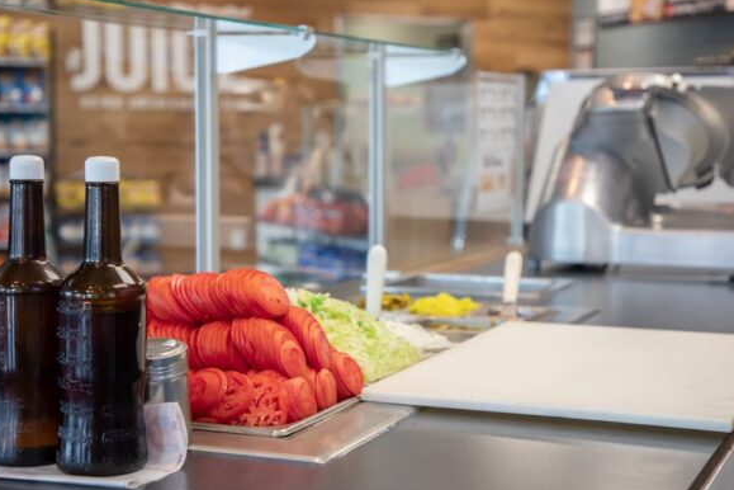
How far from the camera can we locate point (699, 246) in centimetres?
252

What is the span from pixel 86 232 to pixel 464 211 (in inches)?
114

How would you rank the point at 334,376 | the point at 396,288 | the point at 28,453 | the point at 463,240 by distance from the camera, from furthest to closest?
the point at 463,240 > the point at 396,288 > the point at 334,376 > the point at 28,453

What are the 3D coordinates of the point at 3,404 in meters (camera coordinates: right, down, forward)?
(-0.32, 0.14, 0.95)

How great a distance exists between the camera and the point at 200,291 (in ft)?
3.82

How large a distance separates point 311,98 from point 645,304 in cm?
254

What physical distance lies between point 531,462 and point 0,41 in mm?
6427

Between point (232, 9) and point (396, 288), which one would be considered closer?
point (396, 288)

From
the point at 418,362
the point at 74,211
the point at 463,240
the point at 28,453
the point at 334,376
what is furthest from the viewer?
the point at 74,211

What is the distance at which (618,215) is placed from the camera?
260 cm

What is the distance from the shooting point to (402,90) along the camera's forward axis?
345 cm

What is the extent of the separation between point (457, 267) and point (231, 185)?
0.80m

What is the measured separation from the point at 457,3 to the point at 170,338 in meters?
7.47

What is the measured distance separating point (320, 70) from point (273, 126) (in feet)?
5.36

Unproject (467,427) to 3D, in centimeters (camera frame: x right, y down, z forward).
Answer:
(10, 19, 114)

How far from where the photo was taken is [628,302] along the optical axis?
7.14 ft

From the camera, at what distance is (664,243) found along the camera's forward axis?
8.38 ft

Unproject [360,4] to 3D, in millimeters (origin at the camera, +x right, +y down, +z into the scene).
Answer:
(-47, -1780, 8007)

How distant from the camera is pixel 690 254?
254 cm

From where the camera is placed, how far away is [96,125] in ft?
23.7

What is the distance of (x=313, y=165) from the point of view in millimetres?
4462

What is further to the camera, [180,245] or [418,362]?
[180,245]

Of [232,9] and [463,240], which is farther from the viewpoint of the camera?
[232,9]
